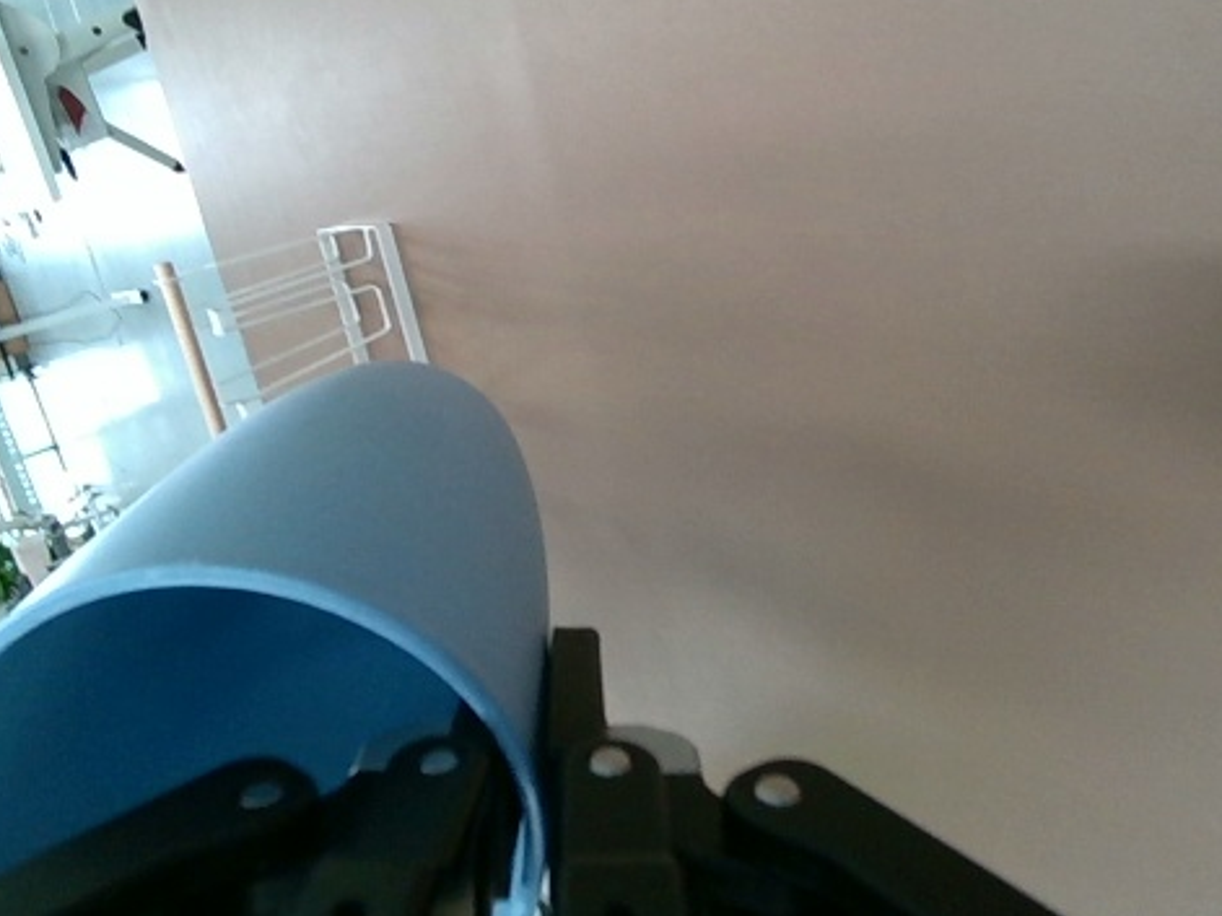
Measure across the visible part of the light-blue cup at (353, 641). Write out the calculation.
Real size ≈ 6.6 cm
Edges: (13, 613), (543, 657)
Size in the image = sqrt((543 - 13)^2 + (657 - 613)^2) = 532 px
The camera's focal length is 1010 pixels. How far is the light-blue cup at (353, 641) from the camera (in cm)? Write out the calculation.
Distance = focal length * real size / size in the image = 1010 * 6.6 / 532 = 12.5 cm
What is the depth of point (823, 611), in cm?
58.3
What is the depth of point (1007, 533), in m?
0.463
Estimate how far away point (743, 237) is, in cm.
53.3
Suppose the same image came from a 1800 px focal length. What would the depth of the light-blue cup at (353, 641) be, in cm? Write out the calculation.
Distance = focal length * real size / size in the image = 1800 * 6.6 / 532 = 22.3 cm
